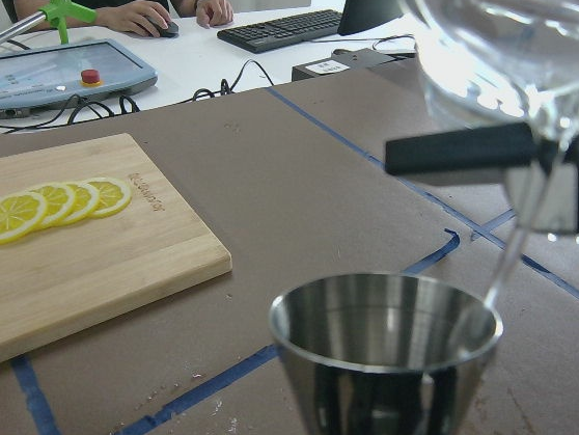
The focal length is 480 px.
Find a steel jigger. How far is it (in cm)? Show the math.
Pixel: (384, 371)
Endpoints: (281, 362), (490, 362)
Size in pixels = 490 - 281 = 209 px
Real size ≈ 6.3 cm
Distance from the camera = focal length * real size / size in pixels = 480 * 6.3 / 209 = 14.5 cm
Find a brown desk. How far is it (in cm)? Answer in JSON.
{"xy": [301, 192], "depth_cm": 51.1}
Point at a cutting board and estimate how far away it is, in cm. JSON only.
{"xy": [94, 266], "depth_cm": 36.8}
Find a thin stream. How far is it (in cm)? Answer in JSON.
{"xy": [515, 240], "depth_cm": 47.0}
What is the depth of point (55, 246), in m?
0.380
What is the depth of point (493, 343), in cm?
13.3
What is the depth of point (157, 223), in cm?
41.6
